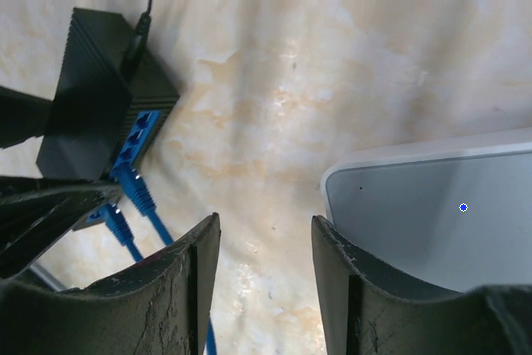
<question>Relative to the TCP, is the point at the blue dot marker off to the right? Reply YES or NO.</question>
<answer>YES</answer>
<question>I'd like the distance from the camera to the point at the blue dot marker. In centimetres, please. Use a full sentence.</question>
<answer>In camera coordinates, the point at the blue dot marker has a depth of 10.8cm.</answer>
